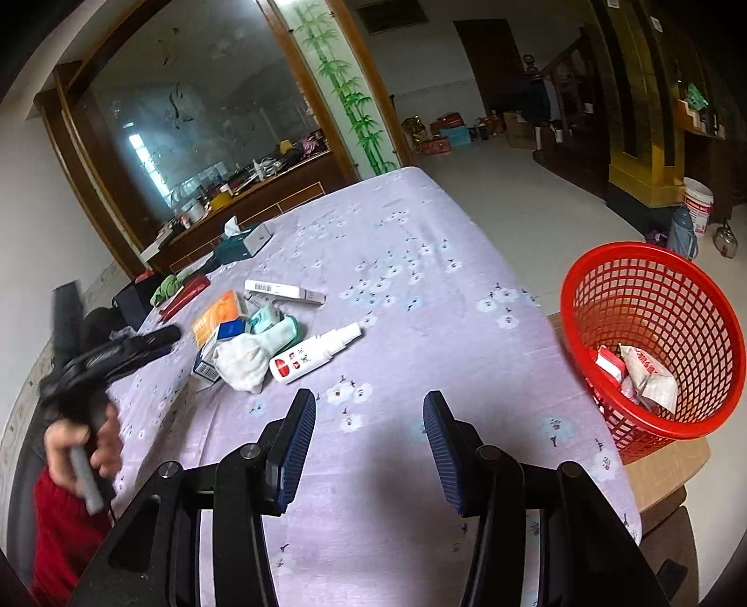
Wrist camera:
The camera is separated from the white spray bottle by 11 inches.
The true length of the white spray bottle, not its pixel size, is 4 inches.
